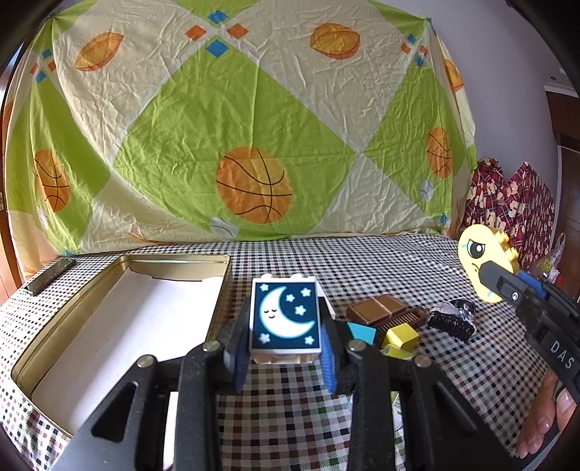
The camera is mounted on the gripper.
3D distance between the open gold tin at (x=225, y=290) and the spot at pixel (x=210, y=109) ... 338 millimeters
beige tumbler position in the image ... not in this picture
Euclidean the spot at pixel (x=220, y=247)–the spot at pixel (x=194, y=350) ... 398 millimeters
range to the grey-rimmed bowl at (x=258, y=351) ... no grey-rimmed bowl in view
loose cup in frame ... NO
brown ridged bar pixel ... (x=381, y=310)
